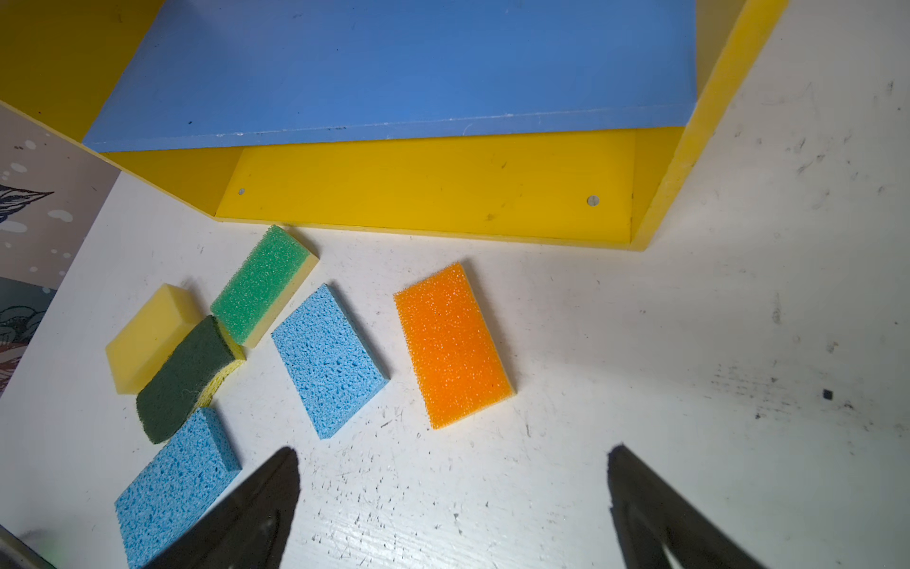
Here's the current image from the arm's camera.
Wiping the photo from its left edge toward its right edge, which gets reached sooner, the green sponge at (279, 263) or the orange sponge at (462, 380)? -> the green sponge
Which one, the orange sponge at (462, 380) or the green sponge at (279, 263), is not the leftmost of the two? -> the orange sponge
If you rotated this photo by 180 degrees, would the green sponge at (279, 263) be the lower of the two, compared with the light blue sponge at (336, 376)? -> yes
